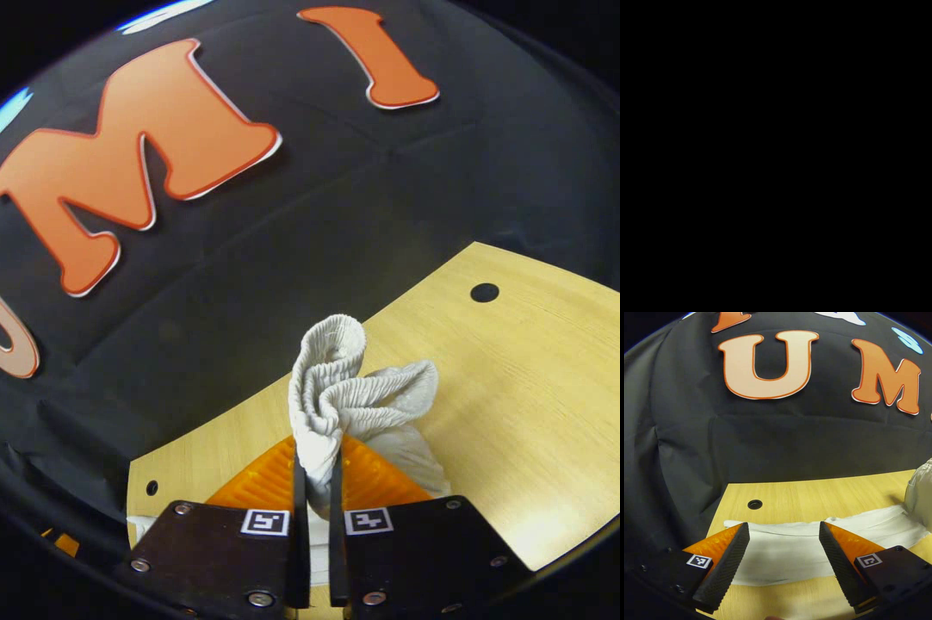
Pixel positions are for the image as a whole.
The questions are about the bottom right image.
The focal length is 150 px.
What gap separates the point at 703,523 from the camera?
1.662 ft

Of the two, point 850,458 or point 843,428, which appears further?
point 850,458

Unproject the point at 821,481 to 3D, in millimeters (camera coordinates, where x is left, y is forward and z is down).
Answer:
(-196, 622, 83)

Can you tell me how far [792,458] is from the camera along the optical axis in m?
0.55

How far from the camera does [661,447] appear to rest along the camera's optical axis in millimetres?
378

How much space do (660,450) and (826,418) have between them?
0.60 meters

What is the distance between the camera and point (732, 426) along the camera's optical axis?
1.464ft

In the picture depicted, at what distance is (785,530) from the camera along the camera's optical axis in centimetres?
38.1

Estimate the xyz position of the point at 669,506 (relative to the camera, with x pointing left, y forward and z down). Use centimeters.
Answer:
(43.8, 42.5, 18.2)

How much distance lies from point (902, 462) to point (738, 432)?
81.5 cm

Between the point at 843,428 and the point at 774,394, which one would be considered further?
the point at 843,428

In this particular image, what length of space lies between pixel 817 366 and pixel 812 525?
548 mm

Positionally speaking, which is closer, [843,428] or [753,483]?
[843,428]

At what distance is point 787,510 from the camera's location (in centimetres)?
47.0

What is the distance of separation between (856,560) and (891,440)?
0.62 meters

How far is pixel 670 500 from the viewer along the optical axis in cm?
42.9

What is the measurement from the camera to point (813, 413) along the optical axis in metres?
0.42
